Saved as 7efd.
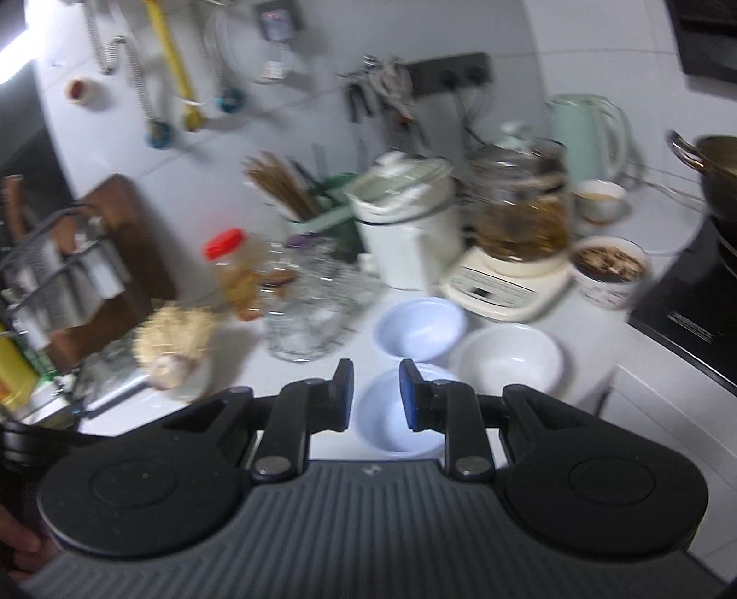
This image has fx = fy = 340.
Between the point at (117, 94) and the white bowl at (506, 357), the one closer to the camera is the white bowl at (506, 357).
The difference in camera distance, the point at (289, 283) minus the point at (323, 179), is -24.1 cm.
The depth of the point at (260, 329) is 60.8 cm.
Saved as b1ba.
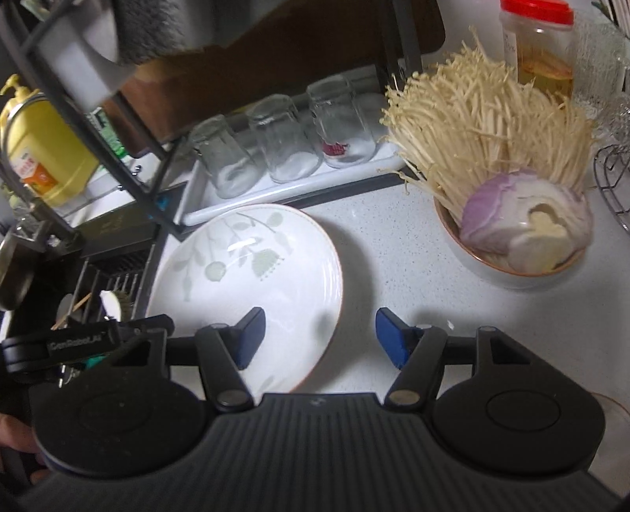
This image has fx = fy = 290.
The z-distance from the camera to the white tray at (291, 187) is 28.6 cm.
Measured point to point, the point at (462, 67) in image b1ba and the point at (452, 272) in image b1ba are 15.6 cm apart.
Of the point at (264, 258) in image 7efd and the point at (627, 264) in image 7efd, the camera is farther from the point at (264, 258) in image 7efd.
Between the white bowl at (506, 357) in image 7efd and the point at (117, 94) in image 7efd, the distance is 81.0 cm.
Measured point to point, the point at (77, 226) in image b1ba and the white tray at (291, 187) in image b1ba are 54.4 cm apart.
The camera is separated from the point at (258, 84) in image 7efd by 56.5 cm.
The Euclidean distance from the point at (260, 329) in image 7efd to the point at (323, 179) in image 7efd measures 33.4 cm.
